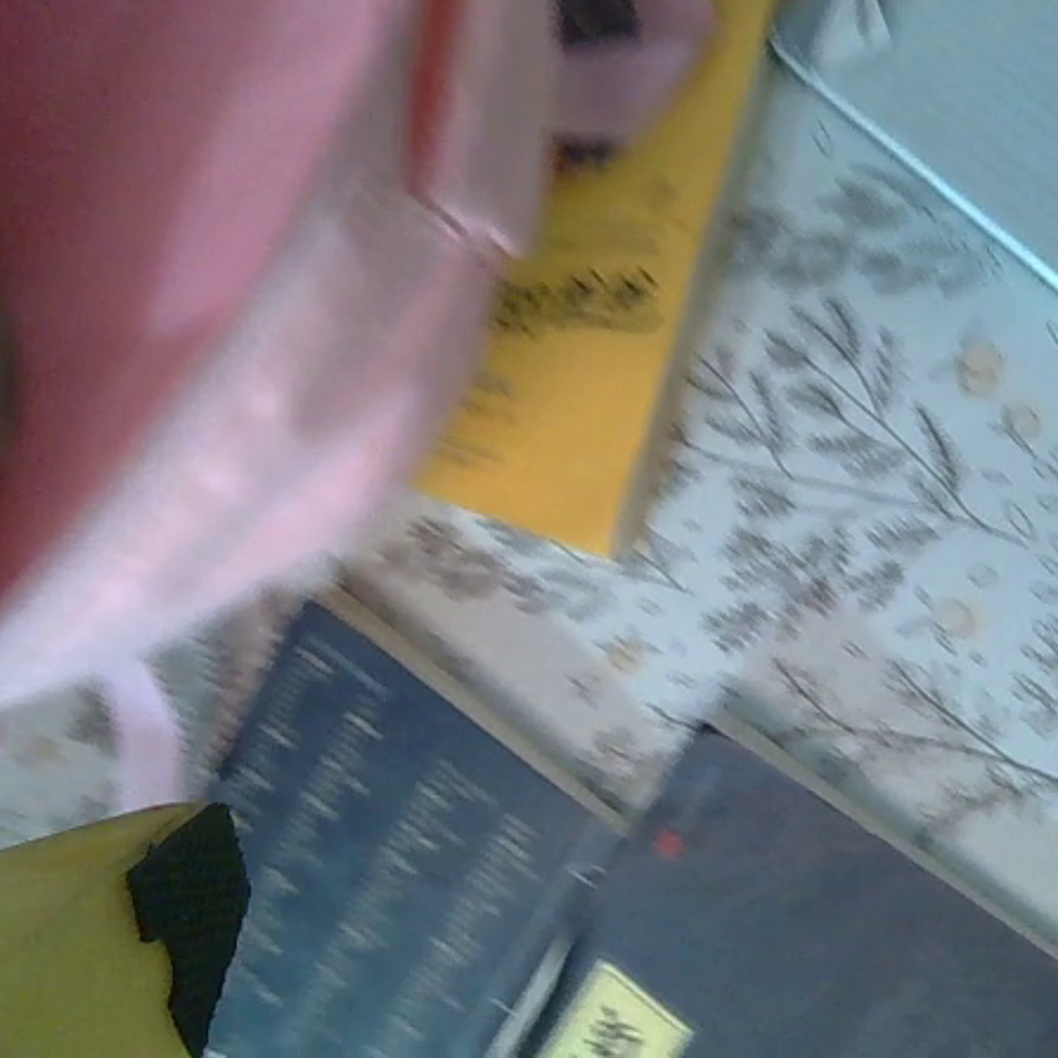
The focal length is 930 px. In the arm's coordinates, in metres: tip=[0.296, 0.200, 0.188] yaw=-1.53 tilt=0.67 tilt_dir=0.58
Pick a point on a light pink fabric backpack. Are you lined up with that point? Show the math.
Light pink fabric backpack: pixel (280, 342)
Spot straight below the gripper: (912, 691)
Error right in the image ≈ -0.100 m
Error up in the image ≈ 0.076 m
Image right, in the arm's axes = (cos(yaw), sin(yaw)) = (cos(-1.53), sin(-1.53)) = (0.041, -0.999)
Image up, in the arm's axes = (-sin(yaw), cos(yaw)) = (0.999, 0.041)
Move = error right * image right + error up * image up = -0.100 * (0.041, -0.999) + 0.076 * (0.999, 0.041) = (0.072, 0.103) m
Target = tip + move = (0.296, 0.200) + (0.072, 0.103) = (0.368, 0.303) m
Distance to move = sqrt(0.072^2 + 0.103^2) = 0.126 m
Lined up (within 0.02 m)? 0.126 >= 0.02, so no
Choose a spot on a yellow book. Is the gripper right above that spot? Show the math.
Yellow book: pixel (555, 436)
Spot straight below the gripper: (912, 691)
Error right in the image ≈ -0.096 m
Error up in the image ≈ 0.074 m
Image right, in the arm's axes = (cos(yaw), sin(yaw)) = (cos(-1.53), sin(-1.53)) = (0.041, -0.999)
Image up, in the arm's axes = (-sin(yaw), cos(yaw)) = (0.999, 0.041)
Move = error right * image right + error up * image up = -0.096 * (0.041, -0.999) + 0.074 * (0.999, 0.041) = (0.070, 0.099) m
Target = tip + move = (0.296, 0.200) + (0.070, 0.099) = (0.366, 0.299) m
Distance to move = sqrt(0.070^2 + 0.099^2) = 0.121 m
Lined up (within 0.02 m)? 0.121 >= 0.02, so no
